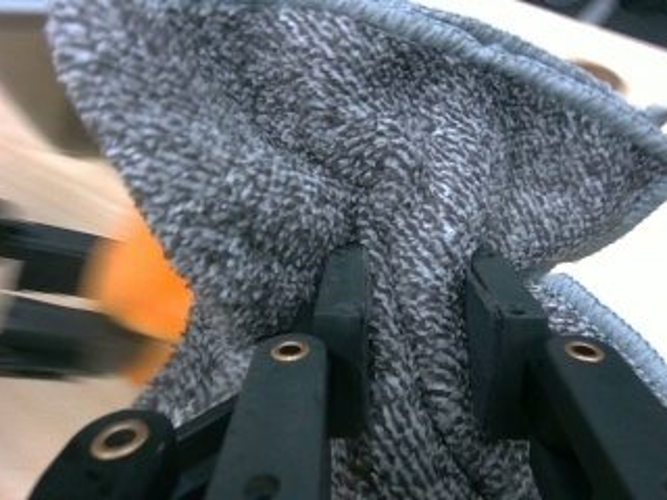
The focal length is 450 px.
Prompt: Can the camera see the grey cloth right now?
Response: Yes.

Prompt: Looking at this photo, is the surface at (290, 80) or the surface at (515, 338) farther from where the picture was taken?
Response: The surface at (290, 80).

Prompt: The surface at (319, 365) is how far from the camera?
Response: 0.066 m.

